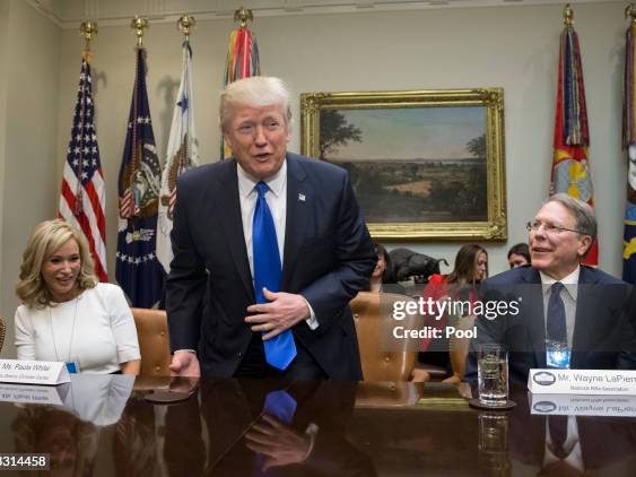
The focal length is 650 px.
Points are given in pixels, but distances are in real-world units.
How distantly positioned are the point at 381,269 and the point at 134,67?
3315mm

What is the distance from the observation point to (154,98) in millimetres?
6448

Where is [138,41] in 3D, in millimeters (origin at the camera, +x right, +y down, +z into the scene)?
(-1733, -1902, 6291)

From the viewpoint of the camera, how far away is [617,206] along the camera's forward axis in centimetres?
591

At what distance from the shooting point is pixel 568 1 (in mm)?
6006

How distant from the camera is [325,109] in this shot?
620 cm

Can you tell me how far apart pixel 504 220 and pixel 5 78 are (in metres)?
4.57

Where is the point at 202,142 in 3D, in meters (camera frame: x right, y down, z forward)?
(-1.13, -0.94, 6.40)

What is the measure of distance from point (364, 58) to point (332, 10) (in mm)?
562

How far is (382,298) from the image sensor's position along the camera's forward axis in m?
2.23

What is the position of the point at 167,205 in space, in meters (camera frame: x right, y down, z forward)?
(-1.33, -0.30, 5.78)

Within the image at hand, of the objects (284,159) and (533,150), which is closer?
(284,159)

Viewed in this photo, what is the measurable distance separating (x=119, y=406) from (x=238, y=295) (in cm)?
63

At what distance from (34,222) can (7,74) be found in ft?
4.44

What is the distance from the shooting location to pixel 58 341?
8.98 ft

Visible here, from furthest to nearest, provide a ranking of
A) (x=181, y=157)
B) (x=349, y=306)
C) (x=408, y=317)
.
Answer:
1. (x=181, y=157)
2. (x=349, y=306)
3. (x=408, y=317)

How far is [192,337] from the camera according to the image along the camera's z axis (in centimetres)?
209

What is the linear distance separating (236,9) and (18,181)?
8.56 feet

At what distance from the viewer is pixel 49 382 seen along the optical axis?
1.68 m

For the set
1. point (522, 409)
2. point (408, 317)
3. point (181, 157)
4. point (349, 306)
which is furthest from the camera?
point (181, 157)

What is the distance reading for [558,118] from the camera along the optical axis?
575 centimetres

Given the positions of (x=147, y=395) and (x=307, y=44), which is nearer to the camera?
(x=147, y=395)

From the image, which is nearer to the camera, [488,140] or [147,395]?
[147,395]
